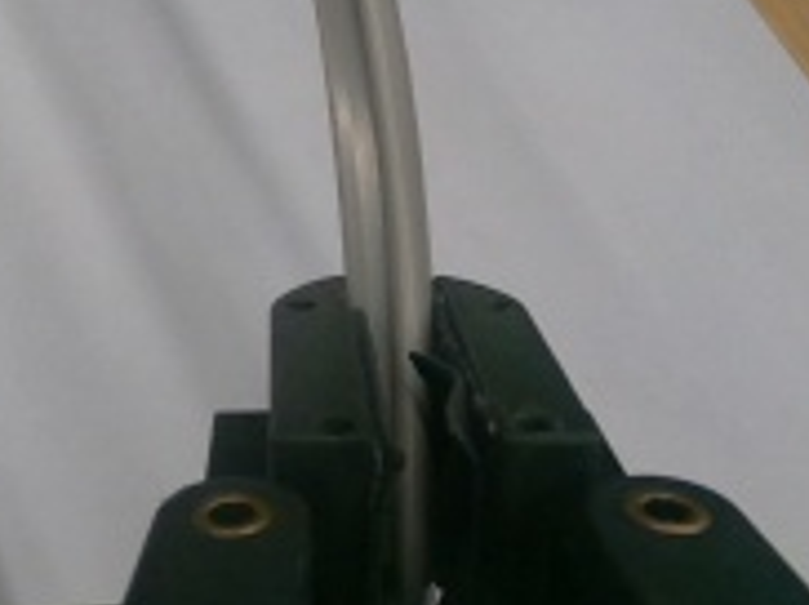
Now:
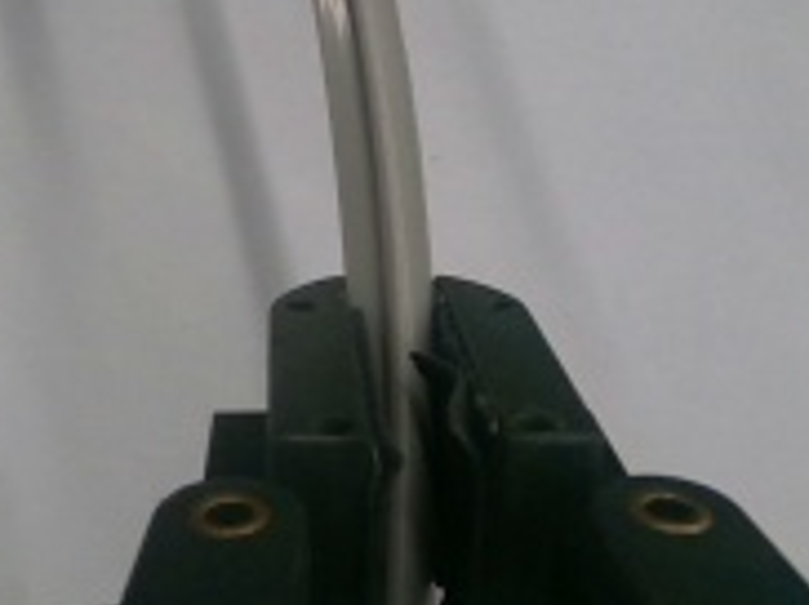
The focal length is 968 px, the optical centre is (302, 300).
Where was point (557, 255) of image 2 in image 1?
out of view
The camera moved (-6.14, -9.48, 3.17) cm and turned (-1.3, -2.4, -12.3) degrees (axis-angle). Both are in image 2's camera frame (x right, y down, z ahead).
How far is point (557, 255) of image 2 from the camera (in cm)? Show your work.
Match in image 1: out of view, so can't triangulate
Estimated depth ≈ 25.5 cm
